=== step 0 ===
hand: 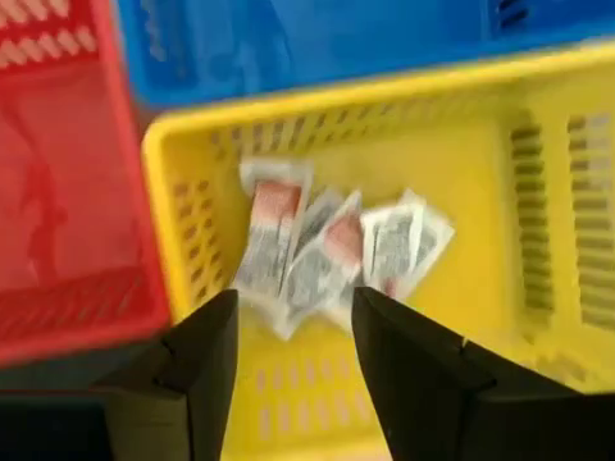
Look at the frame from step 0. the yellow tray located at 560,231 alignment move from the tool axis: Right by 0.105 meters, up by 0.002 meters
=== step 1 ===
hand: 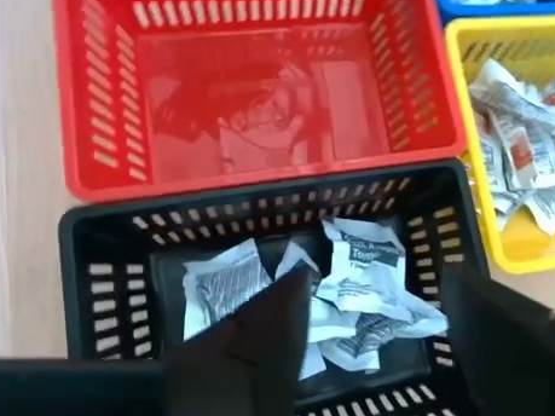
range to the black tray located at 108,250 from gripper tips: 0.109 meters
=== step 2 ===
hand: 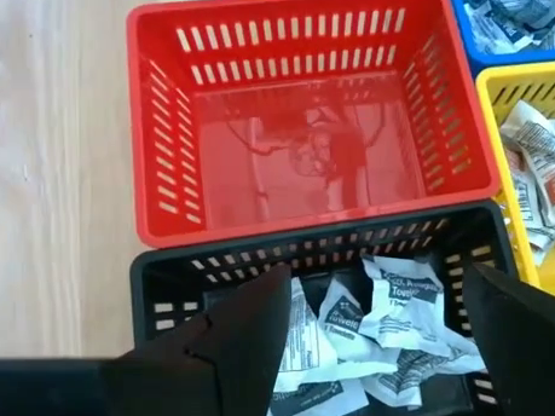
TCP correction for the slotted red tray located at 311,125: Left by 0.026 meters, up by 0.023 meters
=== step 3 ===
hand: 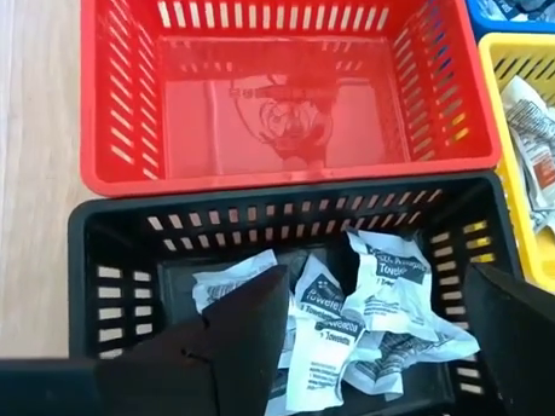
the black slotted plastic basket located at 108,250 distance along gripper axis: 0.023 meters
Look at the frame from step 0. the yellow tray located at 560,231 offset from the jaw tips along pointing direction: 0.050 meters
